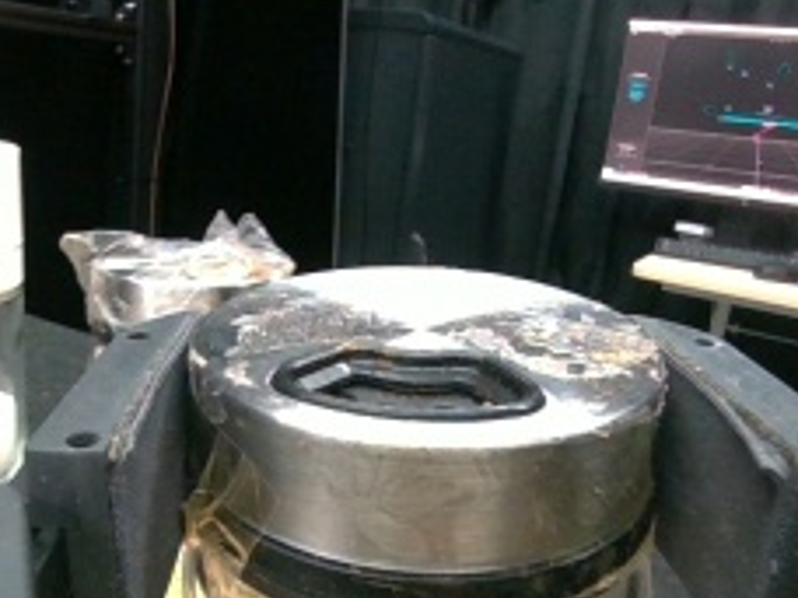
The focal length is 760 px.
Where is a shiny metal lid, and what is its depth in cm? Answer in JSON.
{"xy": [404, 368], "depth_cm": 8.3}
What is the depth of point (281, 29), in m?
1.430
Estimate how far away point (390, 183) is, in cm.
155.0
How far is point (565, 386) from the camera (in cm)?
7.8
